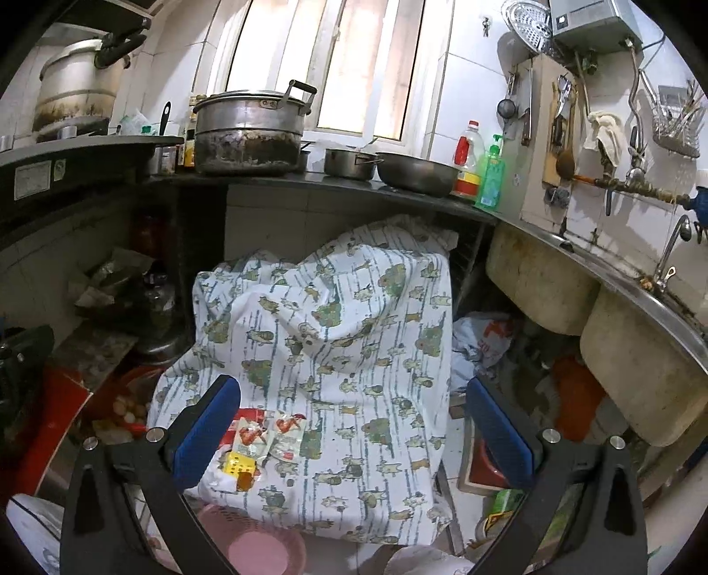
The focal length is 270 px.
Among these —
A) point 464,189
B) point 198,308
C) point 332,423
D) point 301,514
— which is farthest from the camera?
point 464,189

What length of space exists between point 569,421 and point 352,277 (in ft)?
1.936

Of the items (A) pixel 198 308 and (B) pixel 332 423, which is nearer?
(B) pixel 332 423

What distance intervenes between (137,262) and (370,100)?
96.4 cm

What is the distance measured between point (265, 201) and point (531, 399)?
99.3cm

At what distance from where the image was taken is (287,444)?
47.3 cm

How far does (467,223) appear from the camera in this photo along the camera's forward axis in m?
0.641

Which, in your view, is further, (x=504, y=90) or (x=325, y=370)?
(x=504, y=90)

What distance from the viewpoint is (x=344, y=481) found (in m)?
0.427

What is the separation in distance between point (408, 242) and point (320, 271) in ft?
0.744

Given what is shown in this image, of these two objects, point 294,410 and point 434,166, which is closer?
point 294,410

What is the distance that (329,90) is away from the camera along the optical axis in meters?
0.810

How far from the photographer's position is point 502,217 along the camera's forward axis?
1.884ft

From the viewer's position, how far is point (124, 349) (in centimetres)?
56.5

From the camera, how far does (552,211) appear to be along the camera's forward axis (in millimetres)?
662

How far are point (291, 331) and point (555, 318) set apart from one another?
0.511 m

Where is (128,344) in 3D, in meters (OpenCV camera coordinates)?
(-0.663, 0.138, 0.584)

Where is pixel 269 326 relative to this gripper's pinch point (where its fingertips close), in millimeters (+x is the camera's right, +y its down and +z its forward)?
(-159, 17, 360)

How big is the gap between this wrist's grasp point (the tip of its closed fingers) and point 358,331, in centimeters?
41.1

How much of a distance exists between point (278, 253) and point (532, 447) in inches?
37.67

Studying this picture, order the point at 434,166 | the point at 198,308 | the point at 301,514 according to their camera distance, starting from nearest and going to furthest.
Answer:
the point at 301,514
the point at 434,166
the point at 198,308

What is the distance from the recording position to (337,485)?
417mm

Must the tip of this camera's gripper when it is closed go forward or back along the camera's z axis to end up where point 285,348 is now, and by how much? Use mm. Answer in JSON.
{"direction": "forward", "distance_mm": 385}

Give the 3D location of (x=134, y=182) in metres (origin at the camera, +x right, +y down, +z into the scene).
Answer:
(-0.468, -0.245, 0.397)

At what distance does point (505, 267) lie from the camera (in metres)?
0.548

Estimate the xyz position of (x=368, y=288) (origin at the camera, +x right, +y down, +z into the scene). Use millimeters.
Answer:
(30, -20, 579)

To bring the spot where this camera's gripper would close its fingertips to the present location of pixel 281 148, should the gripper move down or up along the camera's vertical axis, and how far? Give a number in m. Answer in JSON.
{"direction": "up", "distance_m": 0.340}
